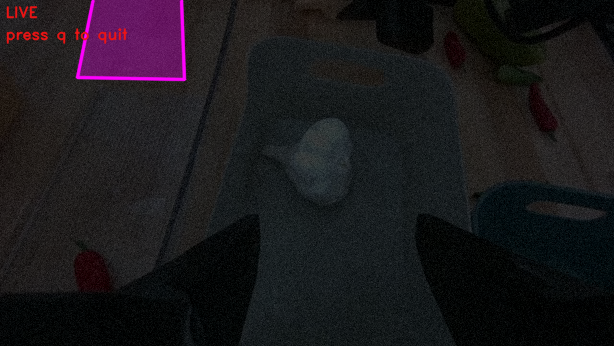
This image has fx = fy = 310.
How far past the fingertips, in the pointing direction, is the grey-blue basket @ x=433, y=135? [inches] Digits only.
4.5

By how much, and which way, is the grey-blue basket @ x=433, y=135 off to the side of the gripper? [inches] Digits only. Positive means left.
-2.9

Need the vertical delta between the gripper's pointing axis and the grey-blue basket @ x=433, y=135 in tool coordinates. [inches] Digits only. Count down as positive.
-0.4

